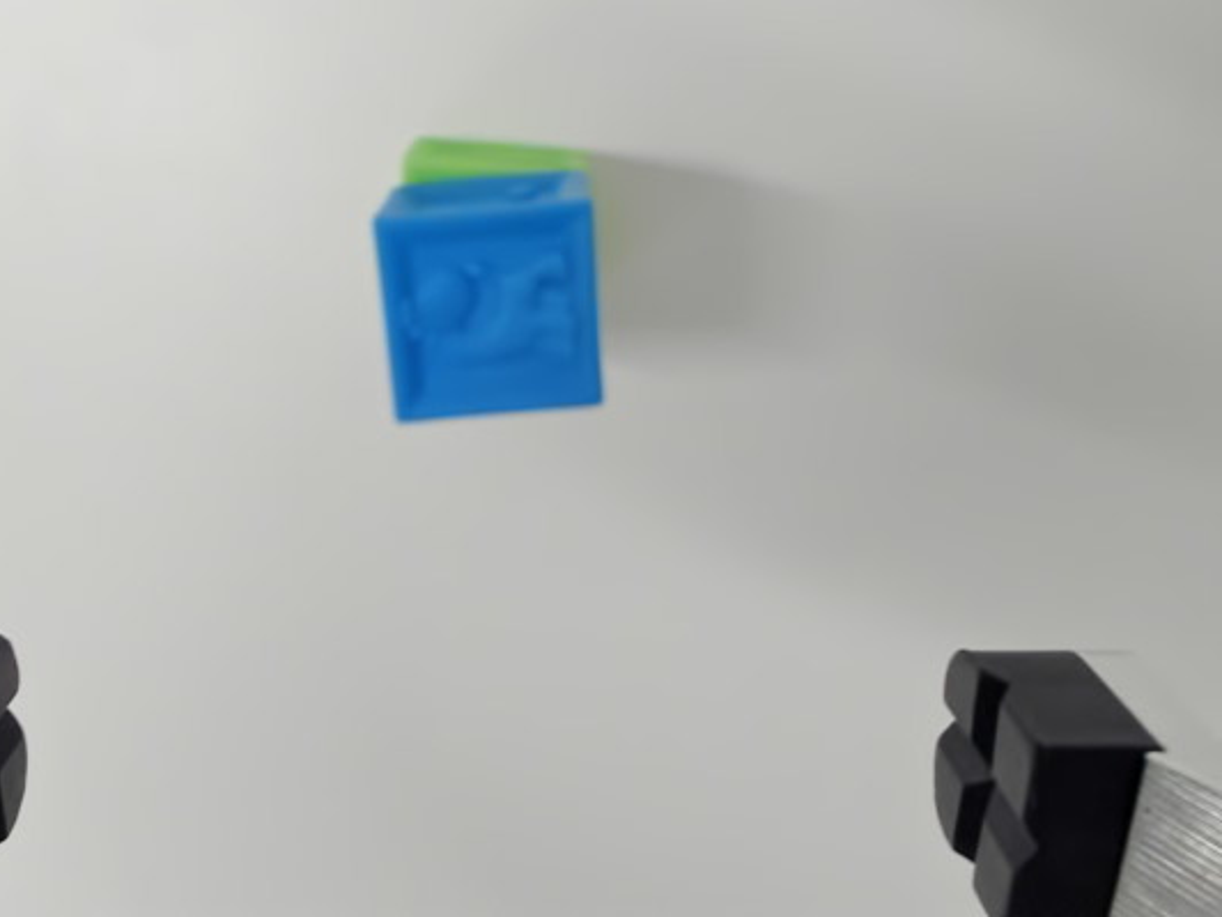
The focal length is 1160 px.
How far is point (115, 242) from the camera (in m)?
0.385
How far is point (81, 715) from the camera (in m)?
0.438
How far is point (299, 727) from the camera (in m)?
0.438
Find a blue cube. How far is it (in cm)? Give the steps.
Location: (483, 256)
Opposite edges: (384, 304), (594, 285)
Size in the image = √((594 - 384)² + (304 - 285)²) = 211 px
Real size ≈ 5.2 cm
Depth = focal length × real size / size in the image = 1160 × 5.2 / 211 = 28.6 cm
